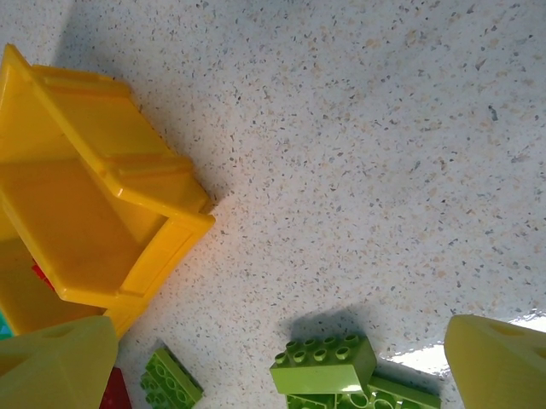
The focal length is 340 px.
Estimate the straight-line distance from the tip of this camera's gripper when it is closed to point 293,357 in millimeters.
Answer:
147

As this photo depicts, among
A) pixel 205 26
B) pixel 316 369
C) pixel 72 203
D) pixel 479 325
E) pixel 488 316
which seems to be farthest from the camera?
pixel 72 203

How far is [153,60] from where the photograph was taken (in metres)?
0.265

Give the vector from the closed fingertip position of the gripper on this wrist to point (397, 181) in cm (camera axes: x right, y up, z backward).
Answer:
(6.9, 5.0, -9.8)

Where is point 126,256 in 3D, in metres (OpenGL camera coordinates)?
(-0.134, -0.044, -0.303)

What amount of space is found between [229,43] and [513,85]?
16.9cm

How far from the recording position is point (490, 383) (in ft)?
0.245

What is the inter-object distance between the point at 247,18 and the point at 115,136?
121 millimetres

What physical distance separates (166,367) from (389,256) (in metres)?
0.244

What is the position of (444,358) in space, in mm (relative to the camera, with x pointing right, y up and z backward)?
(102, -90, -198)

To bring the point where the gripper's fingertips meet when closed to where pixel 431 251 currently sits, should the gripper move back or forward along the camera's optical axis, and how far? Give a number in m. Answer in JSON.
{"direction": "forward", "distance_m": 0.097}

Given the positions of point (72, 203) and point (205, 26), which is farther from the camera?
point (72, 203)

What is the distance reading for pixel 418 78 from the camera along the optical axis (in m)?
0.175

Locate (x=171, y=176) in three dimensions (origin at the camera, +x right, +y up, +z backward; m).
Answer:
(-0.075, 0.023, -0.244)

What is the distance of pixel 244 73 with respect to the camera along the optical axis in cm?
22.7

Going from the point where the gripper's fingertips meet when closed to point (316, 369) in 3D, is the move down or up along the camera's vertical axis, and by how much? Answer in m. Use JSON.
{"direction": "down", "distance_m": 0.067}

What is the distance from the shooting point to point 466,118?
0.551 feet

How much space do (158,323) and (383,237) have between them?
0.245 m

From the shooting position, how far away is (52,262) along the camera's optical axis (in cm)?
25.8

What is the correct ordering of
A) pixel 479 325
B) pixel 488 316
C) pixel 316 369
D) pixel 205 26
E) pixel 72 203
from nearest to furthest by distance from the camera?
pixel 479 325, pixel 488 316, pixel 316 369, pixel 205 26, pixel 72 203

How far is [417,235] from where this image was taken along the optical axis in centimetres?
19.2

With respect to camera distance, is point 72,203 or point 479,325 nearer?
point 479,325

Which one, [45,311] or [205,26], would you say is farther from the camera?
[45,311]

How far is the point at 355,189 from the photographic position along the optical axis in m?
0.205

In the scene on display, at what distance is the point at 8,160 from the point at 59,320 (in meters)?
0.171

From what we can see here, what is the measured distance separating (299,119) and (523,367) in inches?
6.91

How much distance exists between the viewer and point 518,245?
0.168m
